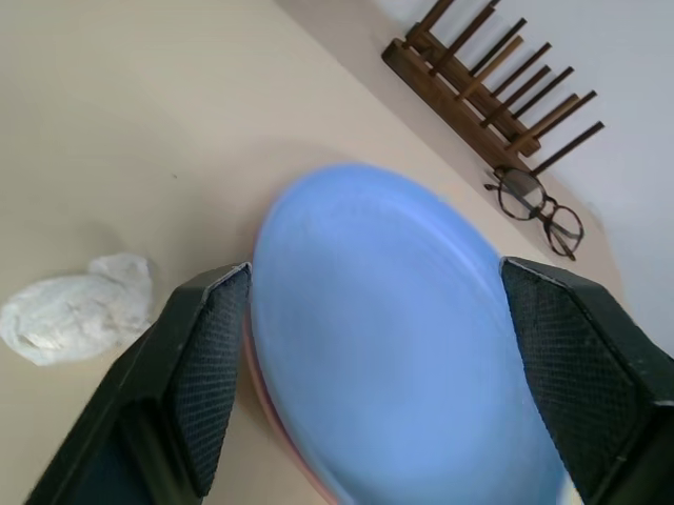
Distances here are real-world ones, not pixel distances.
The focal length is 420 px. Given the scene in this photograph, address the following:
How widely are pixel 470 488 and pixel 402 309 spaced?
0.304 feet

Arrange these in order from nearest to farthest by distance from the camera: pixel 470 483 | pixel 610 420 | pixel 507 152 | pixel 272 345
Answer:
pixel 610 420 → pixel 272 345 → pixel 470 483 → pixel 507 152

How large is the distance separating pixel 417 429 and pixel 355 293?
73mm

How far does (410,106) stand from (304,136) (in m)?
0.168

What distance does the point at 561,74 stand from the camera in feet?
1.506

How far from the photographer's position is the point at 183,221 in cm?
19.4

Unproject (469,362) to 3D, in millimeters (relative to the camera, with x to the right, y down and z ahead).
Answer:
(83, 64, 244)

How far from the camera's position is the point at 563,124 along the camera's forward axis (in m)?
0.496

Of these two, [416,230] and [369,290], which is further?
[416,230]

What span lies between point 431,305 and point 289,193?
0.112 m

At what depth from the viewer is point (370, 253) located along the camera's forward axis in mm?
239

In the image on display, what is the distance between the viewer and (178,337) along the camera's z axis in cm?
6.5

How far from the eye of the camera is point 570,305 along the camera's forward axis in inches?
2.83

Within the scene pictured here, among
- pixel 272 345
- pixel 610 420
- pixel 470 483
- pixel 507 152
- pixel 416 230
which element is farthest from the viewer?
pixel 507 152

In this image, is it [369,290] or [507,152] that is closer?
[369,290]

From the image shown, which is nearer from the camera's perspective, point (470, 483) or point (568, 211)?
point (470, 483)

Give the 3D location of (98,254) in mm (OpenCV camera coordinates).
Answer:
(-91, 0, 163)

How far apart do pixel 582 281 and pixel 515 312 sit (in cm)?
2.1

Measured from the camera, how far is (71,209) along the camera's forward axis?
16.6 cm

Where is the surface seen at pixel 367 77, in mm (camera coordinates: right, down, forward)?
(36, -164, 382)

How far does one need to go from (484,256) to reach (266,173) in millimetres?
157

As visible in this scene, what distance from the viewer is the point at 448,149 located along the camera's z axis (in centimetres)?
40.4

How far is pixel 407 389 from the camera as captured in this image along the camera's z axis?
20.7 cm
